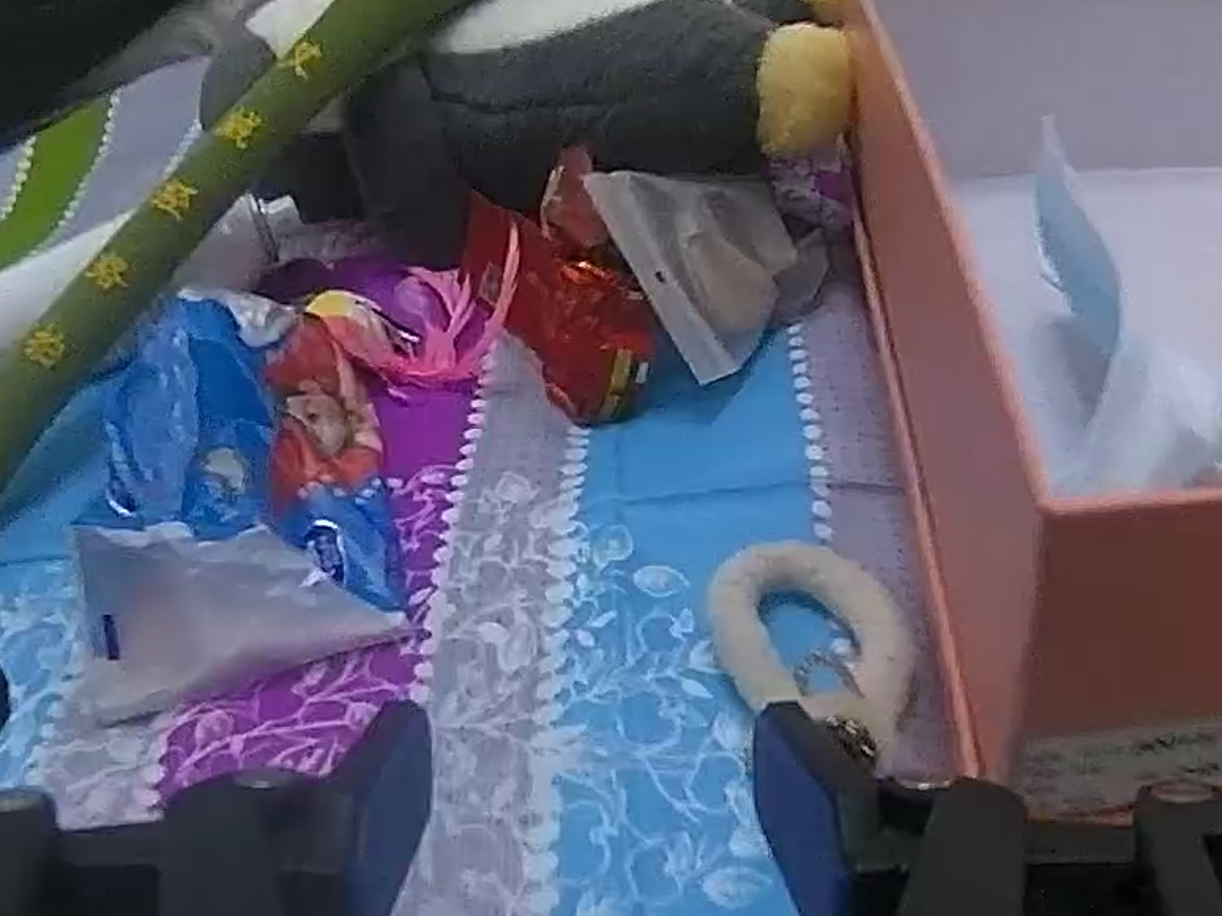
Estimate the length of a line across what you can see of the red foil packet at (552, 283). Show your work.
True size ≈ 9.1 cm
Edges: (495, 204), (636, 400)
Apparent size = sqrt((636 - 495)^2 + (400 - 204)^2) = 241 px
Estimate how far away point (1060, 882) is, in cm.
8.5
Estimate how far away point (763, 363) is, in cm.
41.6
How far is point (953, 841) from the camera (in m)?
0.085
